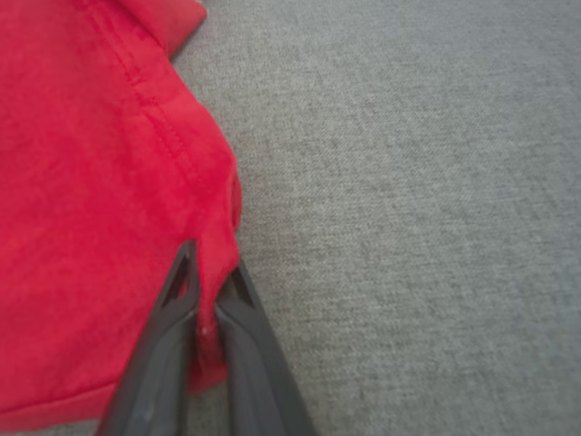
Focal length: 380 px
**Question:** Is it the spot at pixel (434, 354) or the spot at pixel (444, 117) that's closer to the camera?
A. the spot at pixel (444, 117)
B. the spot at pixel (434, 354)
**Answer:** B

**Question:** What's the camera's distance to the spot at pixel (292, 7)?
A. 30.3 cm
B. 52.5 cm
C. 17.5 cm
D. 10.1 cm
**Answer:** C

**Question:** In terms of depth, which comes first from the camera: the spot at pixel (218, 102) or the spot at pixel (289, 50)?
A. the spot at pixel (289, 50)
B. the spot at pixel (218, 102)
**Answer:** B

